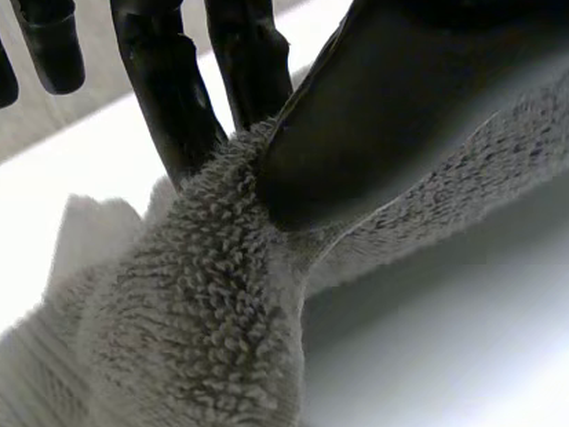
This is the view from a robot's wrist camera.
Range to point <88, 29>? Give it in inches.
27.2 in
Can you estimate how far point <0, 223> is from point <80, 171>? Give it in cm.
8.9 cm
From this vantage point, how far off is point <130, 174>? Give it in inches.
17.5 in
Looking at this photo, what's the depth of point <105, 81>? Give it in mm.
716 mm
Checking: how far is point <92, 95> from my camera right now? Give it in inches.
27.9 in
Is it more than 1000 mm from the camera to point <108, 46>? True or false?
false
